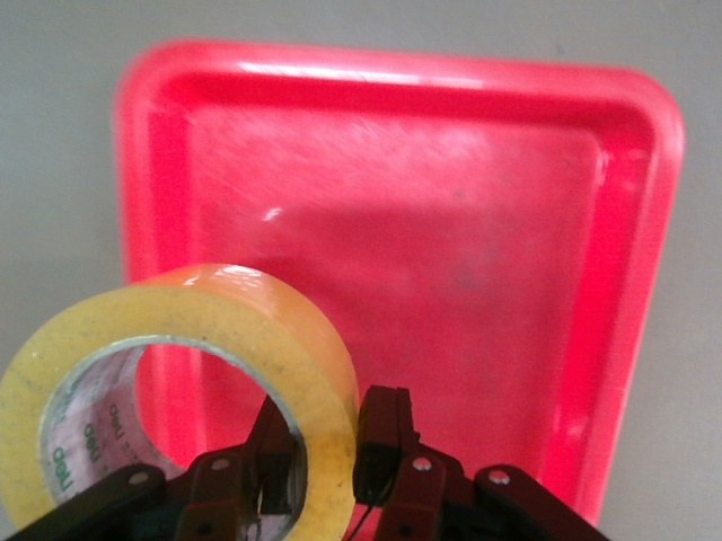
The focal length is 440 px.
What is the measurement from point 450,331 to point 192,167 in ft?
0.555

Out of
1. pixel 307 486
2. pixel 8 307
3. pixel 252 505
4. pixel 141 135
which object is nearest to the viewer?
pixel 252 505

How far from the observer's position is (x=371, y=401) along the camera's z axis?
5.40 inches

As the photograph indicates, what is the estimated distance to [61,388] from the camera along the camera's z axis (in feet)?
0.409

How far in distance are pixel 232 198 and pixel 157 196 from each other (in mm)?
38

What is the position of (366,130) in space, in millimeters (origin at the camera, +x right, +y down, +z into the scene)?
(1, -74, 227)

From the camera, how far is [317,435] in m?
0.125

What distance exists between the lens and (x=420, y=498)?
92 mm

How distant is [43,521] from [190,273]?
0.070m

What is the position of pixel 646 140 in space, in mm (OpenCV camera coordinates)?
(134, -62, 204)

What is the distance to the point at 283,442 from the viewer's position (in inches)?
4.79

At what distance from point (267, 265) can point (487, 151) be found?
134 millimetres

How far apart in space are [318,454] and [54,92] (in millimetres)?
231

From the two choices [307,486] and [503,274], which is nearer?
[307,486]

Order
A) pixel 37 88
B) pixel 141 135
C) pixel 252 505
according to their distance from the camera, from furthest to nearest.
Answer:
pixel 37 88 > pixel 141 135 > pixel 252 505

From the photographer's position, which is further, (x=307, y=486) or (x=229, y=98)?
(x=229, y=98)

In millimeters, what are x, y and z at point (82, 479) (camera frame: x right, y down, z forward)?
(-90, 67, 139)

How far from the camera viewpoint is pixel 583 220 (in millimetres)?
238

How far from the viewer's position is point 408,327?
0.254m

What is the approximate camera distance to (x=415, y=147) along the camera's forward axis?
9.01 inches

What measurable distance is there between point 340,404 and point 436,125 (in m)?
0.158

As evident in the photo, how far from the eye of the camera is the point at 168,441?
0.249 m

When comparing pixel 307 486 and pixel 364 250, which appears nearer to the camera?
pixel 307 486
